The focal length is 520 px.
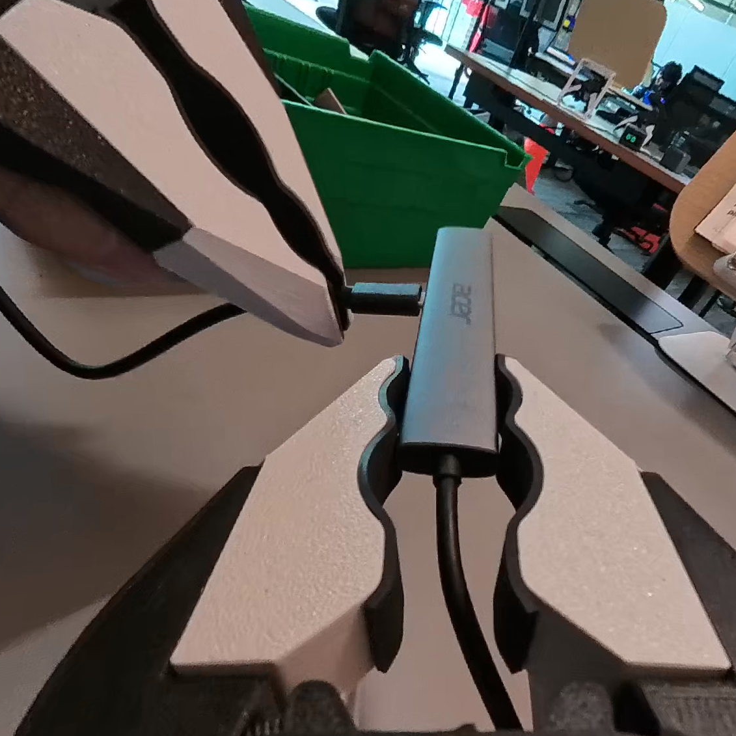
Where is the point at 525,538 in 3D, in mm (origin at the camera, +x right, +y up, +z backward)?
(24, -26, -75)

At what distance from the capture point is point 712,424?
378mm

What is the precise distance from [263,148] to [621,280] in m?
0.546

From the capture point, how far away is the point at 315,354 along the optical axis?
0.295m

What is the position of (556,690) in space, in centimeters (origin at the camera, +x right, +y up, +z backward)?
(2.7, -4.5, -6.7)

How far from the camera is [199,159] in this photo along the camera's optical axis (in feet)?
0.413

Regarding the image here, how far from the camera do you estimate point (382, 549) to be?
0.250ft

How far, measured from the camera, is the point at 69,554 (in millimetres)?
176

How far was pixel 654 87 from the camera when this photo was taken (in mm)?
2726

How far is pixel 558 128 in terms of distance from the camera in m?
2.122

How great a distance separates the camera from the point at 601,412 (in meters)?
0.340

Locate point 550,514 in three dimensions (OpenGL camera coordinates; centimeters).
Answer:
(3.0, -2.4, -7.8)

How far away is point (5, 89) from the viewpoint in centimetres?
9.8
